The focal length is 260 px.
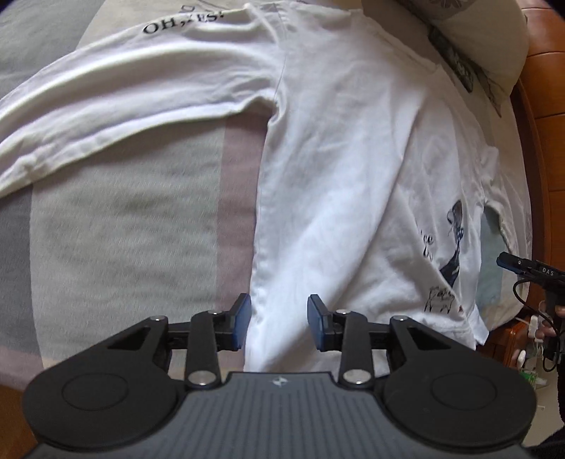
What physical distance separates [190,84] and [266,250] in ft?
0.592

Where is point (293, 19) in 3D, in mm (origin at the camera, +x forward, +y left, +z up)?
(260, -18, 290)

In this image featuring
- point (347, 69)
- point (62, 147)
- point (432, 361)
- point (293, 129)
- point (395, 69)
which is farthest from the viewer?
point (395, 69)

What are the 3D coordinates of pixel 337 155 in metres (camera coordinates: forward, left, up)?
(0.277, -0.064, 0.091)

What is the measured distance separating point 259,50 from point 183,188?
182mm

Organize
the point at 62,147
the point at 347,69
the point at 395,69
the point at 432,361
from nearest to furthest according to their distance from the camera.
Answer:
the point at 432,361 → the point at 62,147 → the point at 347,69 → the point at 395,69

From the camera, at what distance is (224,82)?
0.229m

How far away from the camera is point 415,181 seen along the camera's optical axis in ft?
1.054

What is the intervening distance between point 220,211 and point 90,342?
0.180m

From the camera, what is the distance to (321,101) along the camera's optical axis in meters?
0.273

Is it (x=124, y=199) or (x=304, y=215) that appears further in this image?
(x=304, y=215)

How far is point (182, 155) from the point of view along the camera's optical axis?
0.712ft

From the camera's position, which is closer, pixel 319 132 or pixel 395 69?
pixel 319 132

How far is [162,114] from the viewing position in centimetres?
20.6

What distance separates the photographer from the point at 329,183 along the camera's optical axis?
0.894ft

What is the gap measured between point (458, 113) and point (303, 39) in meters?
0.361

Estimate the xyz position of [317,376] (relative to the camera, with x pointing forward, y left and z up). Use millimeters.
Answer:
(61, -10, -36)

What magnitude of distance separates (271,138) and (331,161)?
0.071 m

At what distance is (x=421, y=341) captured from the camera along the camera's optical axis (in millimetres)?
82

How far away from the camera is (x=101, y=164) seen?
18.7cm

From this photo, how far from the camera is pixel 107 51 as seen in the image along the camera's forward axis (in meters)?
0.174

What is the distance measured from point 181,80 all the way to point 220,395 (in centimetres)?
26.2

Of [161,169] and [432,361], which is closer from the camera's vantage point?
[432,361]
